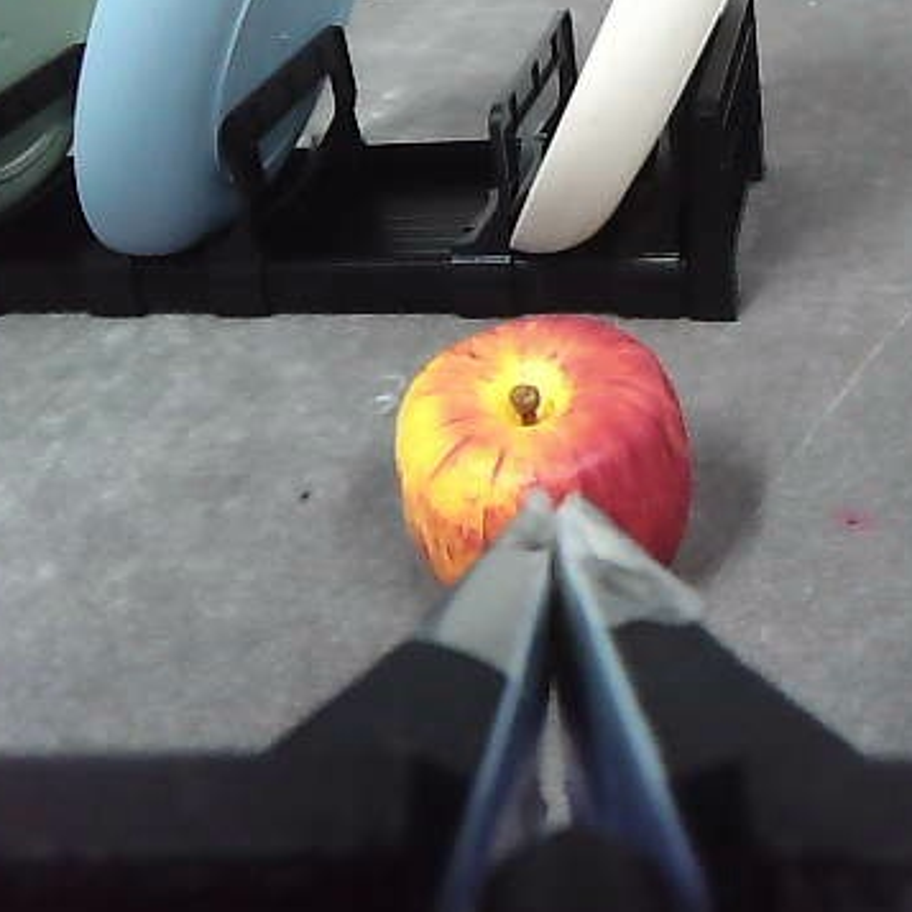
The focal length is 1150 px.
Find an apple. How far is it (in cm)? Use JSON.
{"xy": [555, 404], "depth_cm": 26.9}
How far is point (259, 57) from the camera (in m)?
0.42
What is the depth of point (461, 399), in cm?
26.7
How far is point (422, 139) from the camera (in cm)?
57.4
